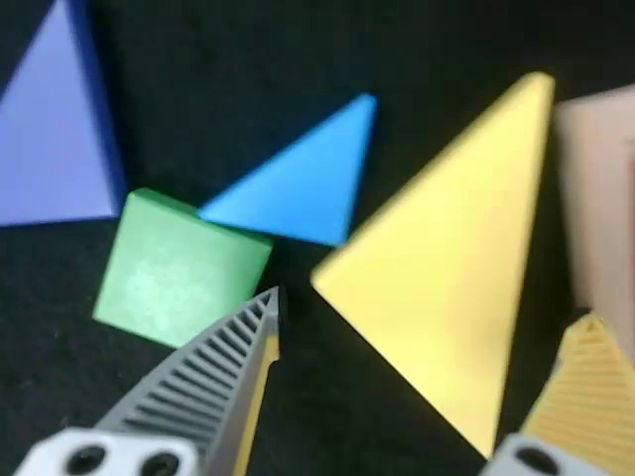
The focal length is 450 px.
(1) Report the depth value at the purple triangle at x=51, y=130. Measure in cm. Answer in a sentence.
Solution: The purple triangle at x=51, y=130 appears at a camera distance of 9.9 cm.
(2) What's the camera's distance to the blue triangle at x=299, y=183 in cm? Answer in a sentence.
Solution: Seen from the camera, the blue triangle at x=299, y=183 lies at a depth of 10.0 cm.
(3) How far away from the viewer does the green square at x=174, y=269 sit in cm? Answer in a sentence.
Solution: Looking through the camera, the green square at x=174, y=269 is about 10.5 cm away.
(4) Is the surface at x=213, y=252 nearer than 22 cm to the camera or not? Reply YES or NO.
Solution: YES
